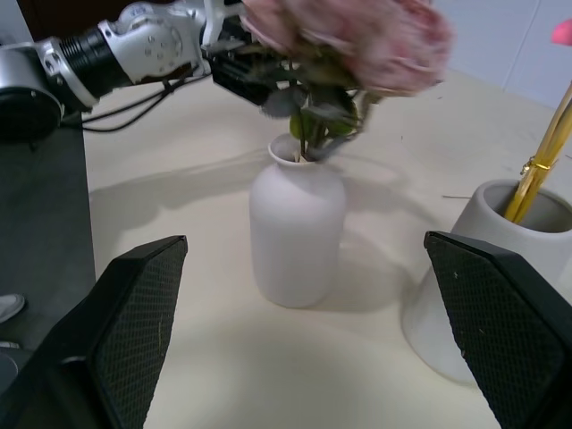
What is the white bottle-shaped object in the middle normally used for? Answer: Holding flowers
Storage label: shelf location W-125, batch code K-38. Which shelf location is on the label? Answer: W-125
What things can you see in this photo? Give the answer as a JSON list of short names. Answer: ["robot arm", "pink flowers", "green leaves", "white vase", "white cup-shaped container", "gold-coloured stems", "pale tabletop", "black gripper fingers", "cables"]
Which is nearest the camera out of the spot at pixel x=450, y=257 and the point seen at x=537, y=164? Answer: spot at pixel x=450, y=257
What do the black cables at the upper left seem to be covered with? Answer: Rubber or plastic
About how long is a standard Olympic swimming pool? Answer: An Olympic swimming pool is 50 metres long.
